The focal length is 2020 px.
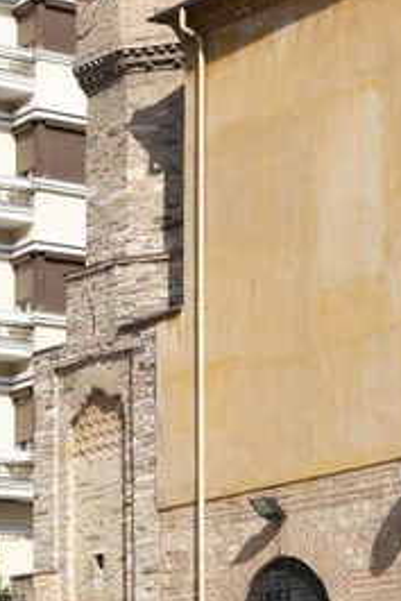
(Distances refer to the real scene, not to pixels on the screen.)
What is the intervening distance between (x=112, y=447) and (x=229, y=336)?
285 centimetres

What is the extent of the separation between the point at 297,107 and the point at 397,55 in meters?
1.67

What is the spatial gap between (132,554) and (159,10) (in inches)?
275

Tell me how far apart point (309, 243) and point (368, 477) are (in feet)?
8.99

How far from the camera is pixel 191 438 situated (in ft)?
75.3

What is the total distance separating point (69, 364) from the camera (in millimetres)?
25463

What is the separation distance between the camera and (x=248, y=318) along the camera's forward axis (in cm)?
2228

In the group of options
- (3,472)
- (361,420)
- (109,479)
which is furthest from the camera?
(3,472)

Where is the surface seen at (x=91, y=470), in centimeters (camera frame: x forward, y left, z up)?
(2492, 134, -209)

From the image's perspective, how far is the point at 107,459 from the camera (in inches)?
970

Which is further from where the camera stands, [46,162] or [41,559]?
[46,162]

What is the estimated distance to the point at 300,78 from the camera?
22300 millimetres

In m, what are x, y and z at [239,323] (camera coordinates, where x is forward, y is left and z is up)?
(22.41, -0.43, -0.25)

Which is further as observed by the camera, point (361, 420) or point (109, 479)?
point (109, 479)

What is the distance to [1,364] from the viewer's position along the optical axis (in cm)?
4400

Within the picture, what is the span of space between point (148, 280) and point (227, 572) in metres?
4.27

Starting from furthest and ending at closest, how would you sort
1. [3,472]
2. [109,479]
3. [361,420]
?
[3,472]
[109,479]
[361,420]

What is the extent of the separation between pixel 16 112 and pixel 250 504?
81.7 feet

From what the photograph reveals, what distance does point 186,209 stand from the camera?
23.6m

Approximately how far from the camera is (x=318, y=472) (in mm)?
21023

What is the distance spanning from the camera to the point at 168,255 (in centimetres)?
2484

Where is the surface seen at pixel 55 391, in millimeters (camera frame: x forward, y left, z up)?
(25671, 1835, -1149)

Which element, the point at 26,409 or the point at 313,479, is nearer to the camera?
the point at 313,479
